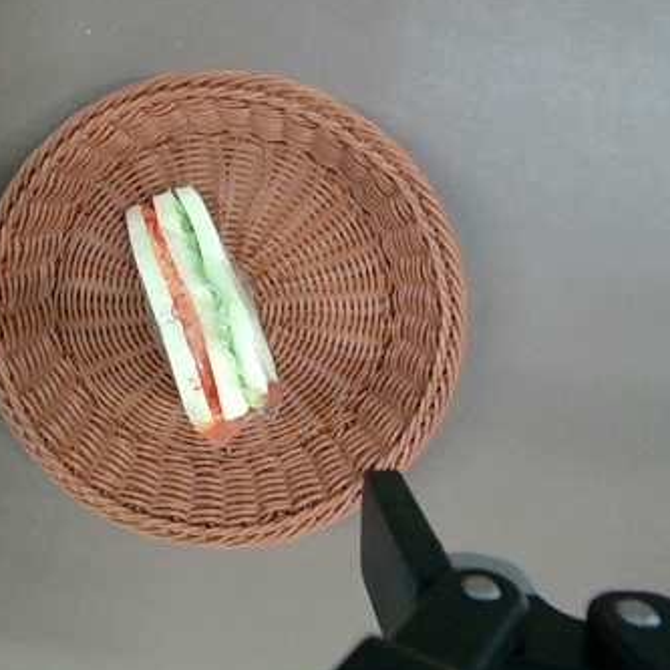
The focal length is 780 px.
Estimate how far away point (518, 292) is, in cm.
50.8
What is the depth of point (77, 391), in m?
0.515
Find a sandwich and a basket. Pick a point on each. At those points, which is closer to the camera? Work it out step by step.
Sandwich: pixel (202, 316), depth ≈ 42.2 cm
Basket: pixel (47, 337), depth ≈ 50.5 cm
Comparison: 42.2 < 50.5
Answer: sandwich
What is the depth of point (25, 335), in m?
0.490
